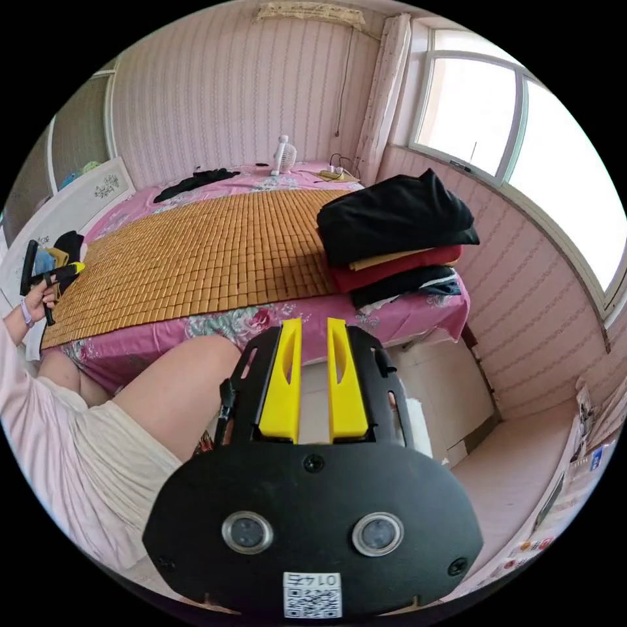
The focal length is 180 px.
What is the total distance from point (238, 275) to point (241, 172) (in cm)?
139.6

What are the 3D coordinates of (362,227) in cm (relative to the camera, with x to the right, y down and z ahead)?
(10.5, -20.2, 36.9)

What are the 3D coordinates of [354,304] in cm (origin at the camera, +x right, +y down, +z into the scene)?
(10.7, -3.8, 47.9)

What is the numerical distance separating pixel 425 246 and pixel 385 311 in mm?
216

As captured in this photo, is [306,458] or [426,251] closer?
[306,458]

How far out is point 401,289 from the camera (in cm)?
40.2

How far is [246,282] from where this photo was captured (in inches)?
18.98

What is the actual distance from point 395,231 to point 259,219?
596 mm

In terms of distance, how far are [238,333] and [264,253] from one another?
11.14 inches

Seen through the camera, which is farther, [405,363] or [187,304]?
[405,363]

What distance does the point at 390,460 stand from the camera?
0.043m

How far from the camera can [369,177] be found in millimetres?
1502

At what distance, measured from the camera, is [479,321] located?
107.0cm

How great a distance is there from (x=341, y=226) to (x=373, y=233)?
3.03 inches

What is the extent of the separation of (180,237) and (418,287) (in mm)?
887

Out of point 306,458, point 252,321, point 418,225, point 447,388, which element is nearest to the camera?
point 306,458

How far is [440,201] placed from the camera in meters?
0.303

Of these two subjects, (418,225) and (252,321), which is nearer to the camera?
(418,225)

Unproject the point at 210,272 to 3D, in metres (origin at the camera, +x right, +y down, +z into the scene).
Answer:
(-0.313, -0.139, 0.487)

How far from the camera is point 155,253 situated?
0.540 metres

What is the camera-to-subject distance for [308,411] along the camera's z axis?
2.748 ft

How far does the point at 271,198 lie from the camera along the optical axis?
85.0 centimetres

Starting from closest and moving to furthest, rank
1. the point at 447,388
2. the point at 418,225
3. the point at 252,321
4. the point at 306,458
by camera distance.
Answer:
the point at 306,458 → the point at 418,225 → the point at 252,321 → the point at 447,388
